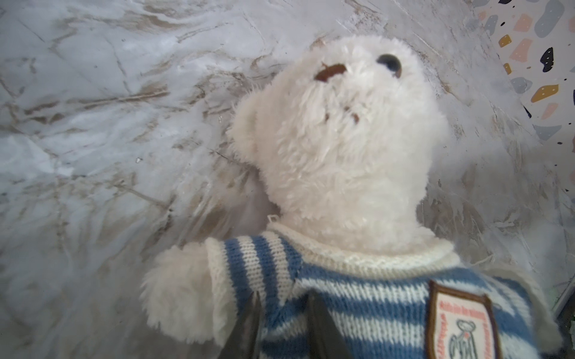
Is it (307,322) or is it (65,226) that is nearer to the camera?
(307,322)

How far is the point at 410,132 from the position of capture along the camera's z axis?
0.316 feet

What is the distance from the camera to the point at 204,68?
0.169 metres

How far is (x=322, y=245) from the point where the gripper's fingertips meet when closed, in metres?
0.032

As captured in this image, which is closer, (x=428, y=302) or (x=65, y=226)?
(x=428, y=302)

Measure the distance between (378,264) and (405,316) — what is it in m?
0.019

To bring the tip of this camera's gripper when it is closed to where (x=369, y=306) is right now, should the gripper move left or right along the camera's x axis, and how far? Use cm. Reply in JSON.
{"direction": "right", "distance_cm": 3.5}

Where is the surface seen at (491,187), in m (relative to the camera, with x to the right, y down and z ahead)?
(0.307, -0.002, 0.298)

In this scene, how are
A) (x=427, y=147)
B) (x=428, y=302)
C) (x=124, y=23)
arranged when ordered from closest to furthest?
(x=428, y=302)
(x=427, y=147)
(x=124, y=23)

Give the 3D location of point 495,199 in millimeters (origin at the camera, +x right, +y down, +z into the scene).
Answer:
(308, 14, 293)

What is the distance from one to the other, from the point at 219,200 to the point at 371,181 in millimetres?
104

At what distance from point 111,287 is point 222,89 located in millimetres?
149

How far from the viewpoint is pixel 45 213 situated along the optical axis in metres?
0.112

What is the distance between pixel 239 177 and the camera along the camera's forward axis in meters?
0.158

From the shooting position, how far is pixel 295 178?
0.101 m

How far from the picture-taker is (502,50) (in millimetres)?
492

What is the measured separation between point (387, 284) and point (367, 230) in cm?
2.2

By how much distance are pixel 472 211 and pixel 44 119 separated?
0.423 meters

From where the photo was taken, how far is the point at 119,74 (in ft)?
0.470

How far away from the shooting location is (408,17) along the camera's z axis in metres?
0.329

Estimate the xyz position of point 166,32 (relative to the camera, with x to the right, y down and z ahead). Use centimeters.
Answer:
(-9.6, -11.9, 16.4)

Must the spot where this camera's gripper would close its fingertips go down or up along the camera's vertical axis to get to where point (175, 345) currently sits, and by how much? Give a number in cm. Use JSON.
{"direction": "down", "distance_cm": 3.5}

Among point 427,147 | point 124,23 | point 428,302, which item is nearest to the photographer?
point 428,302

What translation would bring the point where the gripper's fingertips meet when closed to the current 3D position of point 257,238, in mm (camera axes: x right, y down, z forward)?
(-13, -28, 7)

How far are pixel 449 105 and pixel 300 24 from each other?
0.254 metres

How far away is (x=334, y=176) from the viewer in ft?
0.312

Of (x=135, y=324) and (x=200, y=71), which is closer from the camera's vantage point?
(x=135, y=324)
